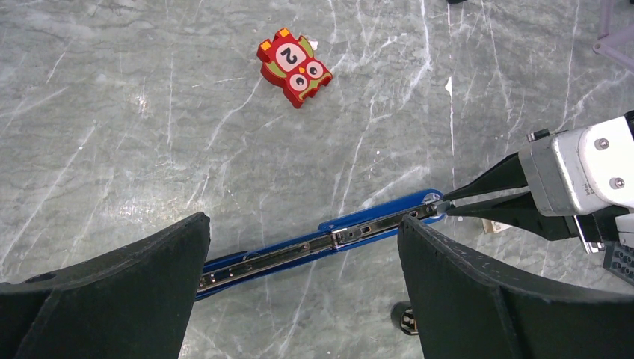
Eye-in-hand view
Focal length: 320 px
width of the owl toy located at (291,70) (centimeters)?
The owl toy located at (291,70): about 6.6 cm.

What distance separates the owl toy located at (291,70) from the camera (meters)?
The camera is 0.318 m from the owl toy located at (291,70).

